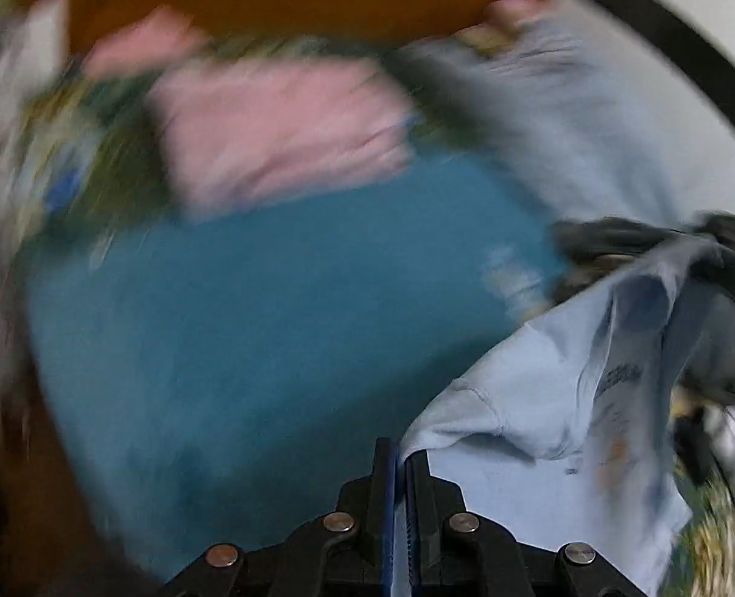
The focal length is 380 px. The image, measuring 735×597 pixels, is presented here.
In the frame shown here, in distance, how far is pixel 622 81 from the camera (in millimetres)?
801

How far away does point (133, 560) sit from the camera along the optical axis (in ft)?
0.560

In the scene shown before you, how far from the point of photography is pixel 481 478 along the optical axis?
14.1 centimetres

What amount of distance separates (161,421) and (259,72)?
441 millimetres

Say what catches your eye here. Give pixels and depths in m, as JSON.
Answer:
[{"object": "bed", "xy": [266, 317], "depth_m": 0.321}, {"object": "blue garment", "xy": [540, 408], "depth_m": 0.157}]

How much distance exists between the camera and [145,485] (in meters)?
0.206

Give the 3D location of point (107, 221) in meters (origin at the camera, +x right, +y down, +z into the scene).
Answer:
(-0.264, -0.087, 0.309)

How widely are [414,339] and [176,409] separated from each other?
230 mm

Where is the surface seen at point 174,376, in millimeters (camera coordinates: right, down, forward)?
(-151, 56, 259)

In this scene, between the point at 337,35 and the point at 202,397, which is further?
the point at 337,35

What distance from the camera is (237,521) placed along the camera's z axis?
21.5 centimetres

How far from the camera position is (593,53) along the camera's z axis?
2.684 feet

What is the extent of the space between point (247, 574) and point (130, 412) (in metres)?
0.234

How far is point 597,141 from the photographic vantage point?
815 mm

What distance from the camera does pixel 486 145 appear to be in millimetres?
664

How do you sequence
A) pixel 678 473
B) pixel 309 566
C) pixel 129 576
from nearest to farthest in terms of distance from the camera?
pixel 309 566
pixel 129 576
pixel 678 473

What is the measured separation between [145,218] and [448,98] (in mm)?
631

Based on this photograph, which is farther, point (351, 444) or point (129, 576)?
point (351, 444)
